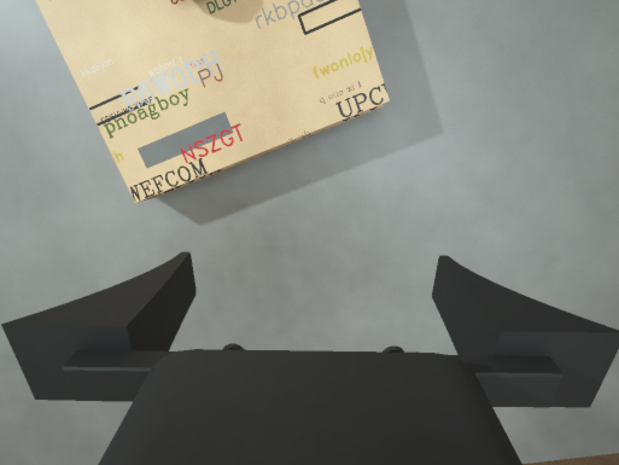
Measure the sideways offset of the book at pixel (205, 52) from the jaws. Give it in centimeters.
left: 5.6 cm
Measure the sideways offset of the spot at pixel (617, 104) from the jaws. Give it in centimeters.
right: 16.9 cm
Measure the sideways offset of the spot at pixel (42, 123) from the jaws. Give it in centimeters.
left: 16.6 cm
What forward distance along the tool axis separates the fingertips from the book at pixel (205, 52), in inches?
roughly 3.7 in
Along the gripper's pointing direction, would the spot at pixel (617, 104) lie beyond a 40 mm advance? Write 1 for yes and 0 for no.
1
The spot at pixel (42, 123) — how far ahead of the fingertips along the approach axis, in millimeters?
roughly 116 mm
